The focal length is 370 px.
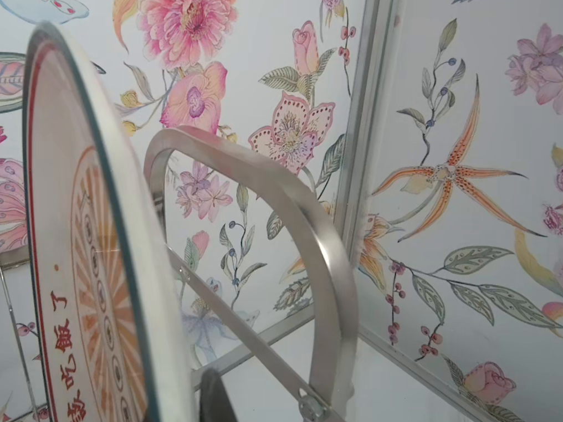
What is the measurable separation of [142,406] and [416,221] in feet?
2.108

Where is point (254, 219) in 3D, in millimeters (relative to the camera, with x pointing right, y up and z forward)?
(-49, -12, 602)

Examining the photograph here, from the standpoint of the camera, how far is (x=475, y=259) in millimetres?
619

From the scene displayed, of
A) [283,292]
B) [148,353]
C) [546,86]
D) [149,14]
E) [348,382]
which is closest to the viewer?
[148,353]

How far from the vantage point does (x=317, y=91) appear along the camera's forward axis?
0.591 m

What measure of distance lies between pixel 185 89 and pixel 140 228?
15.76 inches

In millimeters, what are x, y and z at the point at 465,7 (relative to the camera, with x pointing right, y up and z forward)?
(229, 249, 541)

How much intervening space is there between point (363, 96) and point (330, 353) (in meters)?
0.530

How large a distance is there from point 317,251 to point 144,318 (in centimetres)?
10.1

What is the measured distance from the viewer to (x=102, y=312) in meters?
0.152

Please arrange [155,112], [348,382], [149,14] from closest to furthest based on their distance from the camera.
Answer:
[348,382] < [149,14] < [155,112]

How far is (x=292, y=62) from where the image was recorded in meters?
0.535

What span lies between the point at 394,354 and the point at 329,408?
23.74 inches

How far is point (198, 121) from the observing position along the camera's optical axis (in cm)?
45.9

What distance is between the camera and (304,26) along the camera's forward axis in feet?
1.729

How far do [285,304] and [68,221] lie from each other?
59.7cm

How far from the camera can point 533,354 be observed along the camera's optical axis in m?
0.605

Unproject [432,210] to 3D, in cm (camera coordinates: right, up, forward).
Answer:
(21.6, 0.4, 64.3)

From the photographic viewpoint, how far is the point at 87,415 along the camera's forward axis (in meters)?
0.174

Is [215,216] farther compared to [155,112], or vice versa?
[215,216]

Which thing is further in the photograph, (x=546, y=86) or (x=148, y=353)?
(x=546, y=86)

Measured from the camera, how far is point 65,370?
0.616 feet

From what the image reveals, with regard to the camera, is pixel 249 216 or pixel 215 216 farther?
pixel 249 216
